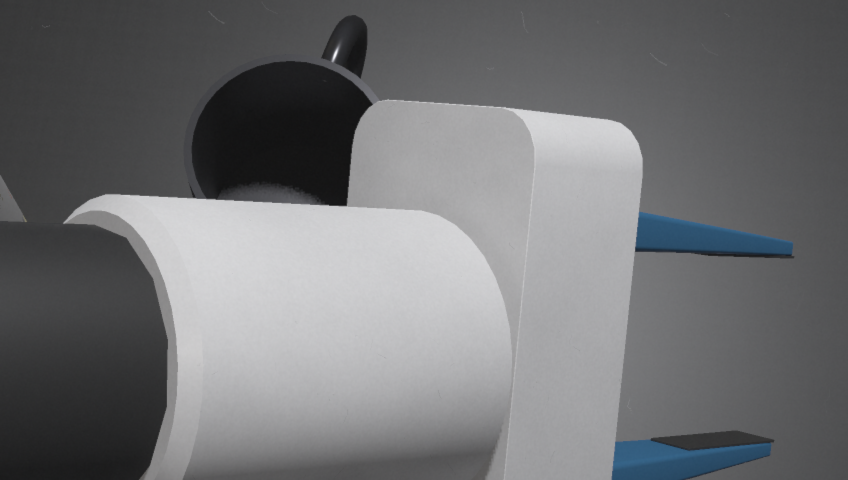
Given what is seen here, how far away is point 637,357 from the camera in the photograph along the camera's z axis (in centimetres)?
64.3

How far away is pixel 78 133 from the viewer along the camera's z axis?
67.1 cm

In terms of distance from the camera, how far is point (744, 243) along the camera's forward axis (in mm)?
391

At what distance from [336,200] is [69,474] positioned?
408 millimetres

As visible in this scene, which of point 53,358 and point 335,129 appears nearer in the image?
point 53,358

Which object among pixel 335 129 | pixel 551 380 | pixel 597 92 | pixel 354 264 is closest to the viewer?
pixel 354 264

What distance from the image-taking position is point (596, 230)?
0.323m

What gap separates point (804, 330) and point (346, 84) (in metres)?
0.218

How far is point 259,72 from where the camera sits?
23.53 inches

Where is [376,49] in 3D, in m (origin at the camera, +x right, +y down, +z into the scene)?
(-0.021, -0.084, 0.689)

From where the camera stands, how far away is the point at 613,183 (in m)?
0.325

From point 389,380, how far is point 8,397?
0.073 metres

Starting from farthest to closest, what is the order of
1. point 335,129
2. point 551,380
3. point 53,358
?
point 335,129, point 551,380, point 53,358

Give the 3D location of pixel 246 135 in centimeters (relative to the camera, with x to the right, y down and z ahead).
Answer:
(-7.3, -4.3, 64.1)

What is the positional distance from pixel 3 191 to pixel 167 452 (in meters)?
0.359

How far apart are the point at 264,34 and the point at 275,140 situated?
5.8cm

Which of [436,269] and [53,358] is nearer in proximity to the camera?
[53,358]

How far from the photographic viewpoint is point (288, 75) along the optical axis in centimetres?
60.5

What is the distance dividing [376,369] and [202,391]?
0.124ft

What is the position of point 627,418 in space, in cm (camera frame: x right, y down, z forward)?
(8.3, 7.2, 63.4)

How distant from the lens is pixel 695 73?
0.690 meters

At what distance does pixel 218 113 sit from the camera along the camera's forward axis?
60.4cm
